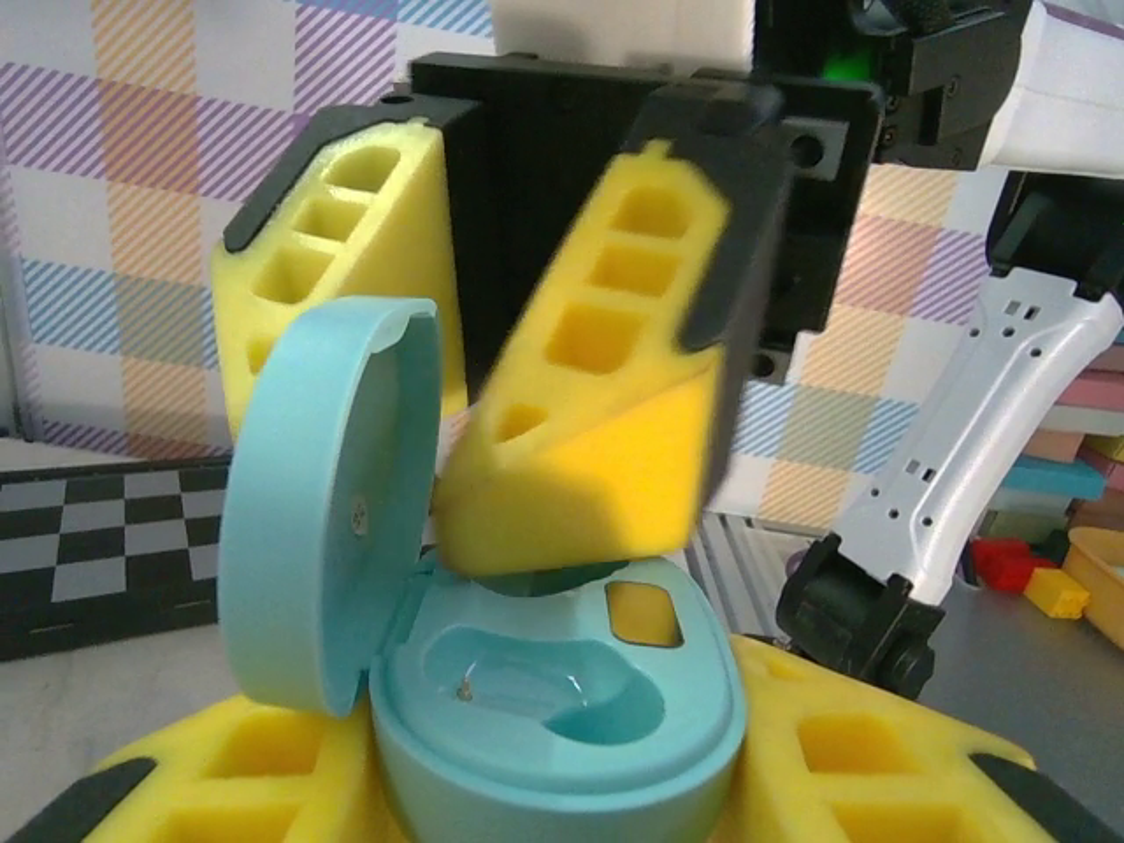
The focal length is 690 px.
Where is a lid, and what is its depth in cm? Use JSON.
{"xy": [325, 513], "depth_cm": 5.2}
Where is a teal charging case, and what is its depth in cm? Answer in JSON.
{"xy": [529, 724], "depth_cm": 6.1}
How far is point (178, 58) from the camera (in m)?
0.608
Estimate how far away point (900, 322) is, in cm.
69.3
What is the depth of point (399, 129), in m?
0.112
